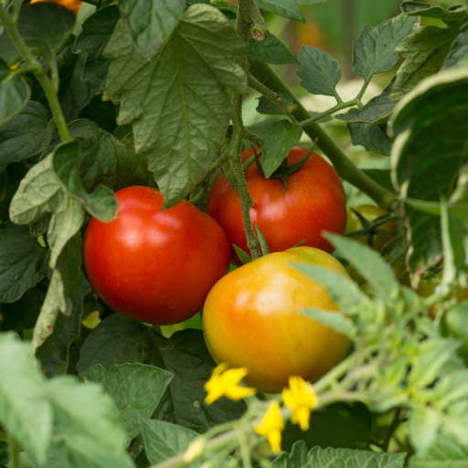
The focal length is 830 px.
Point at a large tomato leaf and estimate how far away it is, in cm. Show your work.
Pixel: (177, 96)
Endpoints: (166, 206), (190, 6)
Apparent size = sqrt((190 - 166)**2 + (206 - 6)**2) = 201 px
Physical size ~ 9.3 cm
Depth = focal length * physical size / apparent size = 830 * 9.3 / 201 = 38.4 cm
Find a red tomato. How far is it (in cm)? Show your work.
Pixel: (154, 258)
Endpoints: (83, 247), (228, 267)
Apparent size = sqrt((228 - 83)**2 + (267 - 247)**2) = 146 px
Physical size ~ 7.2 cm
Depth = focal length * physical size / apparent size = 830 * 7.2 / 146 = 40.9 cm
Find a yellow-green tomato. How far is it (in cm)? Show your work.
Pixel: (274, 320)
Endpoints: (245, 382), (309, 247)
Apparent size = sqrt((309 - 245)**2 + (382 - 247)**2) = 149 px
Physical size ~ 6.9 cm
Depth = focal length * physical size / apparent size = 830 * 6.9 / 149 = 38.4 cm
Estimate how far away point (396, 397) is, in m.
0.28
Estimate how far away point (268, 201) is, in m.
0.43
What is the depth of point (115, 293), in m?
0.41
